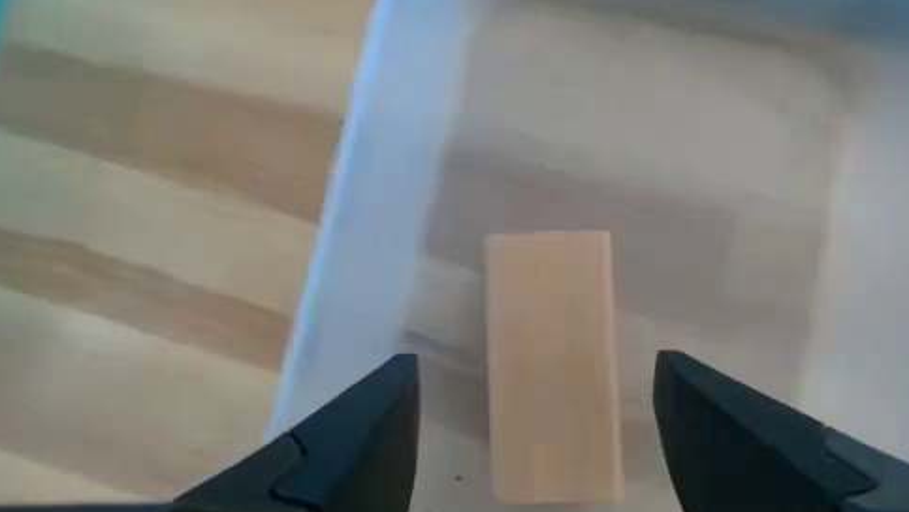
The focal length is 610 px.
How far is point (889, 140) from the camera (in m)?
0.18
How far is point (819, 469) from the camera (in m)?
0.06
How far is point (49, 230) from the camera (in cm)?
18.3
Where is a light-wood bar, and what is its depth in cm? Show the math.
Position in the image: (548, 368)
Opposite edges: (548, 232), (557, 502)
Span in the image = √((557 - 548)² + (502 - 232)²) = 270 px
Physical span ≈ 6.3 cm
Depth = focal length · physical span / span in the image = 610 · 6.3 / 270 = 14.2 cm
